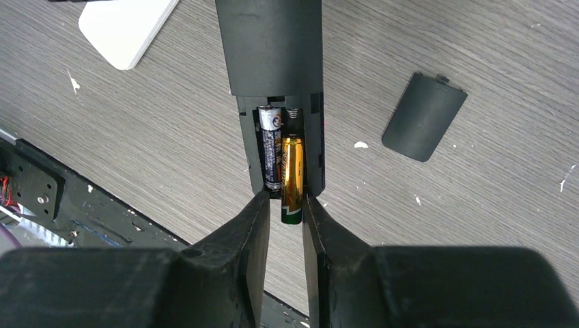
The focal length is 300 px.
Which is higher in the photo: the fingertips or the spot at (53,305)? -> the fingertips
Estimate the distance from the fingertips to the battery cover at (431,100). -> 13.0 cm
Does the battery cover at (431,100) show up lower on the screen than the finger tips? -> no
